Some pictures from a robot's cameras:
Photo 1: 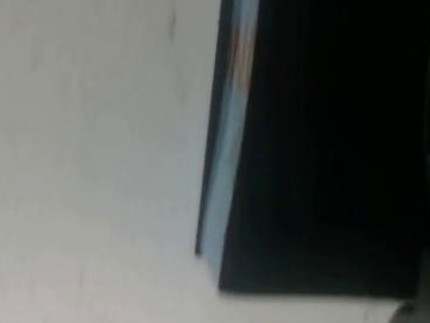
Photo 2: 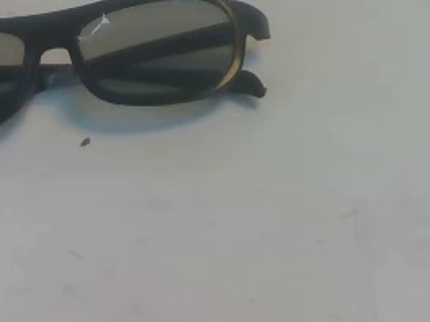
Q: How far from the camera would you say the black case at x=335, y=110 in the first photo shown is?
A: 210 mm
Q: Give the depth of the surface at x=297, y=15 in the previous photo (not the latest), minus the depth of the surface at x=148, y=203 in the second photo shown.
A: -126 mm
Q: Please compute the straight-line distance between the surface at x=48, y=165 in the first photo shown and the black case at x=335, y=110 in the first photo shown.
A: 91 mm
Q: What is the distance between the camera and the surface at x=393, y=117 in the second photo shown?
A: 343 mm
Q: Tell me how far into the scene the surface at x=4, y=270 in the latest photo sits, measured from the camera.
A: 320 mm
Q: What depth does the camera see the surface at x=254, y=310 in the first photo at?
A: 248 mm
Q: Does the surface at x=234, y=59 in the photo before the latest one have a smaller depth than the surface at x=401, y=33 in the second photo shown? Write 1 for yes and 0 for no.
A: 1
